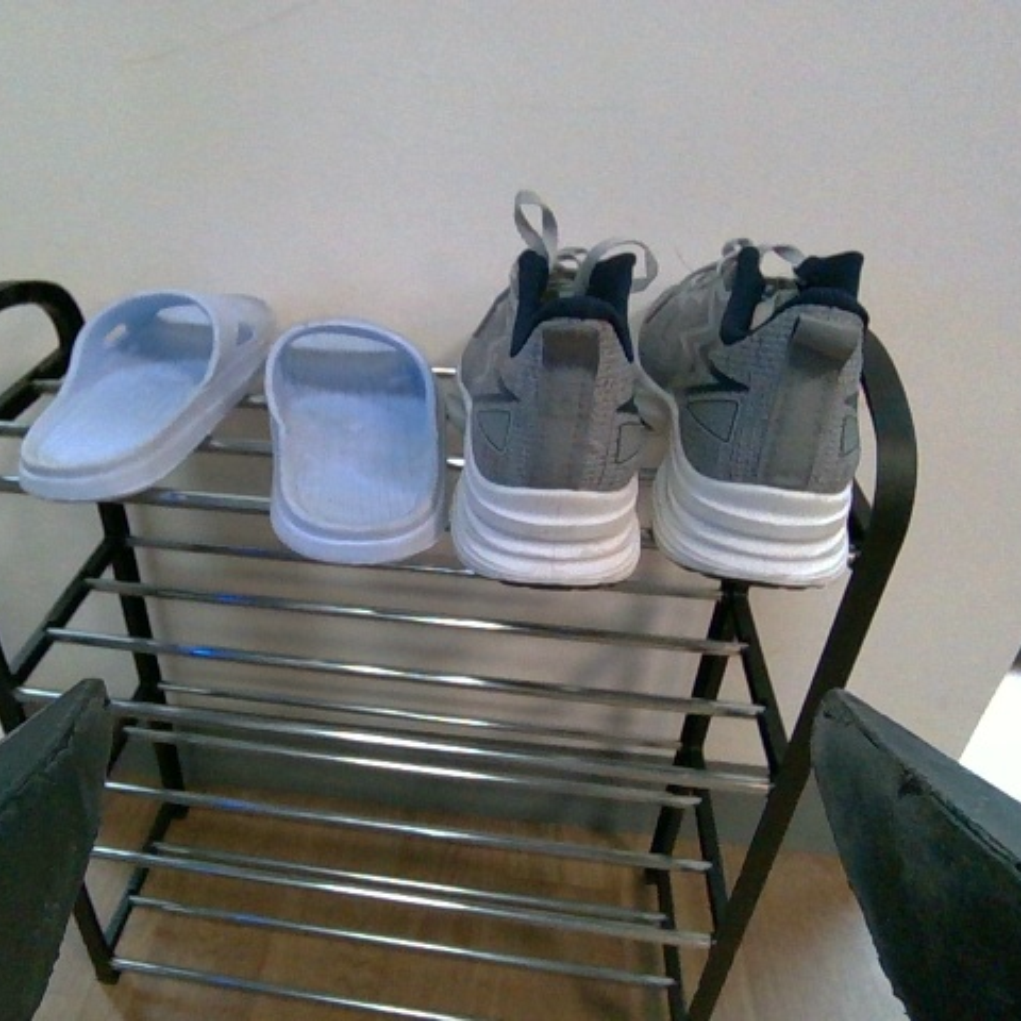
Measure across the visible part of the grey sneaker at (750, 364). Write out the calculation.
Actual span: about 13.1 cm
Opposite edges: (738, 576), (758, 247)
Span in pixels = sqrt((758 - 738)^2 + (576 - 247)^2) = 330 px
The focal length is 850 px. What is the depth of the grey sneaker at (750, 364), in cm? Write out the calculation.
Depth = focal length * actual span / span in pixels = 850 * 13.1 / 330 = 33.7 cm
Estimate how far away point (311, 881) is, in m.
0.765
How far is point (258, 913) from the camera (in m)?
0.786
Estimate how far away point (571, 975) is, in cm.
72.0
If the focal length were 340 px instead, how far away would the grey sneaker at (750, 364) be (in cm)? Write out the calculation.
Depth = focal length * actual span / span in pixels = 340 * 13.1 / 330 = 13.5 cm
